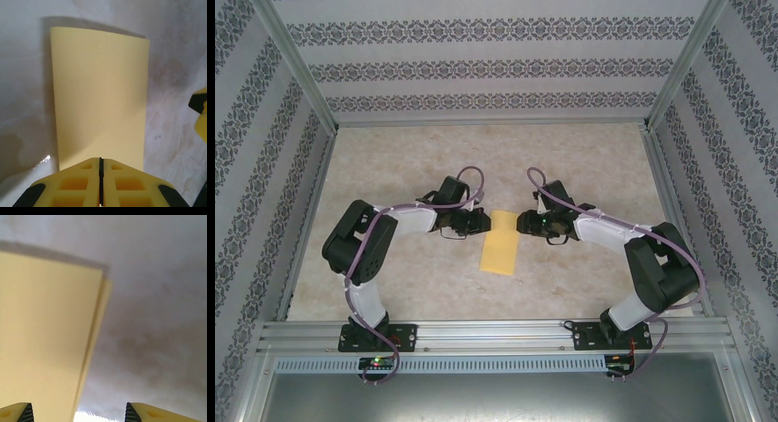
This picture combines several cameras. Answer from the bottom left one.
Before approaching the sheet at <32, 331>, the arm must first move 0.03 m to the left and 0.01 m up.
